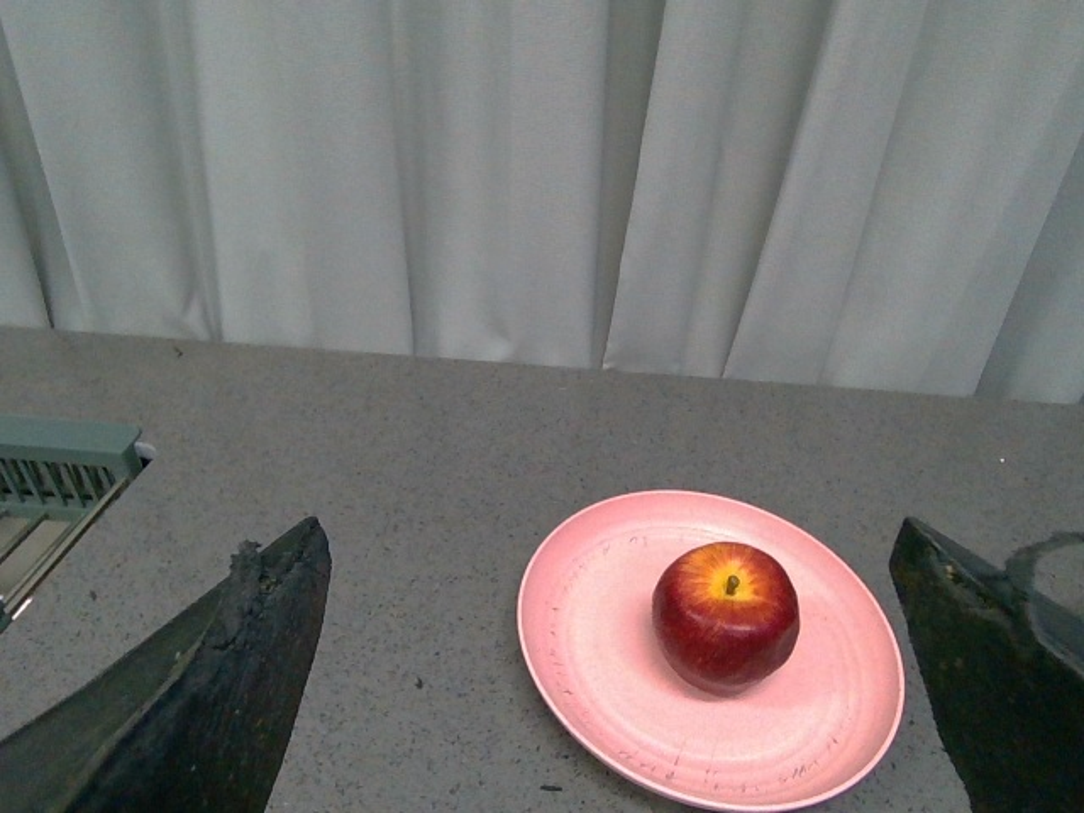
Operator: Which direction, right or left, gets the grey-green slatted rack at x=65, y=470 over to the plate at x=781, y=746?
Robot: right
Operator: The grey-green slatted rack at x=65, y=470 stays put; if you carried the apple there, would you move it right or left across the image?
Robot: left
Operator: Does the apple span more than 7.7 inches in width?
Robot: no
Operator: Toward the plate at x=781, y=746, does the grey-green slatted rack at x=65, y=470 need to move up or down in the image?
Robot: down
Operator: Okay, so there's the grey-green slatted rack at x=65, y=470. Is the plate at x=781, y=746 closer to the camera than that, or farther?
Robot: closer
Operator: The apple is fixed in place. Closer to the camera or farther from it: which way does the grey-green slatted rack at x=65, y=470 have to go to reach it?
Robot: closer
Operator: Answer down or up: on screen, which way is the grey-green slatted rack at x=65, y=470 from the apple?
Robot: up
